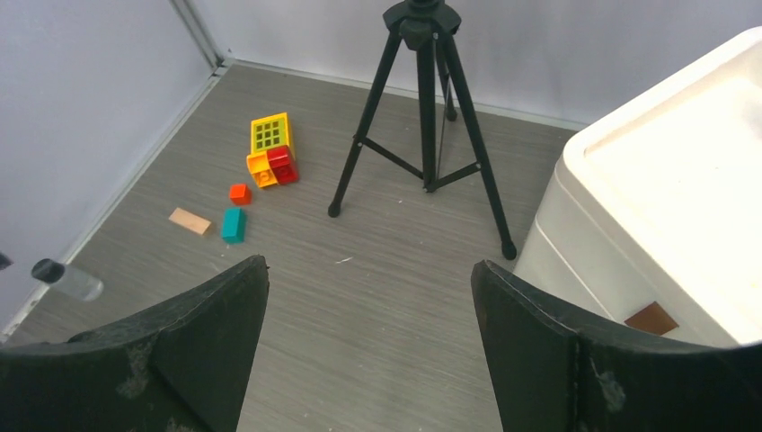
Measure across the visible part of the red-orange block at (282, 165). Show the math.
Actual span ≈ 5.7 cm
Edge pixels: (276, 147), (288, 182)
Span in the image = √((288 − 276)² + (182 − 147)²) = 37 px
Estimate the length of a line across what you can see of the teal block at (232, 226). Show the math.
Actual span ≈ 5.5 cm
Edge pixels: (231, 243), (235, 208)
Span in the image = √((235 − 231)² + (243 − 208)²) = 35 px
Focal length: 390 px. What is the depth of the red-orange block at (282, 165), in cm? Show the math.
Distance = focal length × actual span / span in the image = 390 × 5.7 / 37 = 60.1 cm
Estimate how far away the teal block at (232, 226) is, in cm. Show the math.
Distance = focal length × actual span / span in the image = 390 × 5.5 / 35 = 61.3 cm
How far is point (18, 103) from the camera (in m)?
0.567
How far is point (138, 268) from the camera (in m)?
0.598
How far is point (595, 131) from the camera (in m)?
0.296
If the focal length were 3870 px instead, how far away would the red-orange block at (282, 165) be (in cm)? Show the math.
Distance = focal length × actual span / span in the image = 3870 × 5.7 / 37 = 596.2 cm
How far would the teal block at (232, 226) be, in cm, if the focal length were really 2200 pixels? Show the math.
Distance = focal length × actual span / span in the image = 2200 × 5.5 / 35 = 345.7 cm
